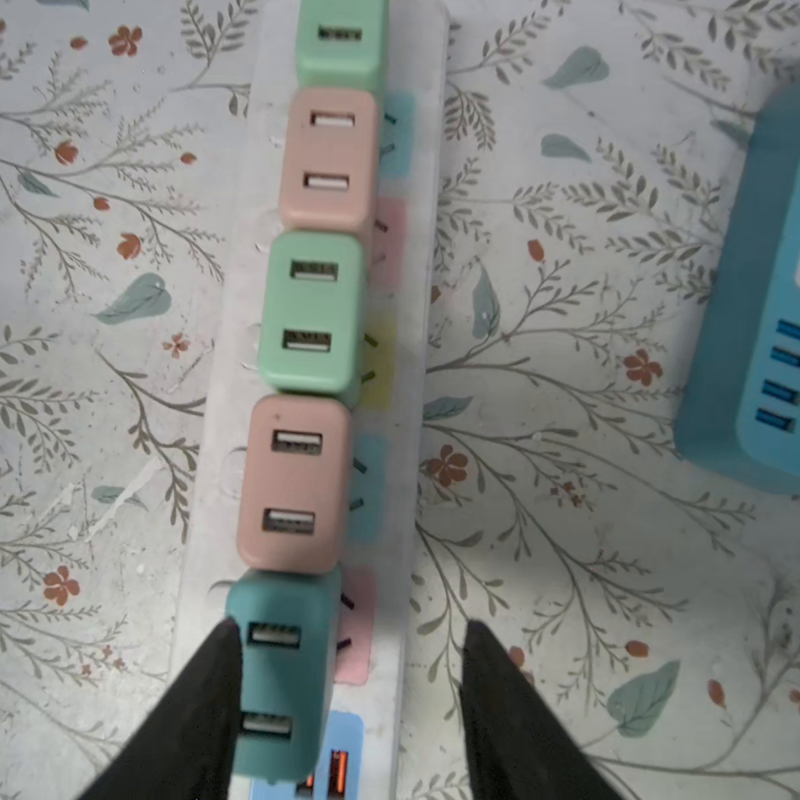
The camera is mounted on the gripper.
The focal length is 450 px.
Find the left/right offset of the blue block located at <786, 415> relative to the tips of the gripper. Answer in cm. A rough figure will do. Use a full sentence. The lateral offset of the blue block located at <786, 415> from the gripper fingertips is 15 cm right.
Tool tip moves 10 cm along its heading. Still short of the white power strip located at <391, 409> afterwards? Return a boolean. False
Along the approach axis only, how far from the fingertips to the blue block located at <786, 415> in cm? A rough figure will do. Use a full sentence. Along the gripper's pointing direction, the blue block located at <786, 415> lies ahead of the fingertips by 7 cm.
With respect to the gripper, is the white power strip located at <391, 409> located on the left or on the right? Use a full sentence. Aligning the TCP with the white power strip located at <391, 409> requires a shift to the right.
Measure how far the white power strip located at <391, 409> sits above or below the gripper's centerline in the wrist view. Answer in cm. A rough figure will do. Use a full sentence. The TCP, moving up or down in the tool frame to center on the white power strip located at <391, 409>, needs to go 1 cm up.
